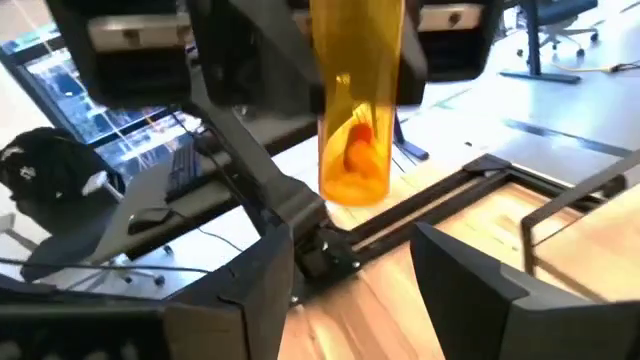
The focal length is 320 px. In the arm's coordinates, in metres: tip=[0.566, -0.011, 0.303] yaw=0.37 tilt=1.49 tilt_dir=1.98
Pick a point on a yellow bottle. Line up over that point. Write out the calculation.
Yellow bottle: at (356, 25)
Going straight down, the gripper lands at: (357, 235)
Offset right in the picture ~ 0.020 m
Offset up in the picture ~ 0.008 m
Picture right, in the arm's axes = (cos(yaw), sin(yaw)) = (cos(0.37), sin(0.37)) = (0.932, 0.362)
Picture up, in the arm's axes = (-sin(yaw), cos(yaw)) = (-0.362, 0.932)
Move = offset right * picture right + offset up * picture up = 0.020 * (0.932, 0.362) + 0.008 * (-0.362, 0.932) = (0.016, 0.015) m
New position = tip + move = (0.566, -0.011) + (0.016, 0.015) = (0.582, 0.004) m
Distance to move = sqrt(0.016**2 + 0.015**2) = 0.022 m
Already lined up (within 0.02 m)? 0.022 >= 0.02, so no
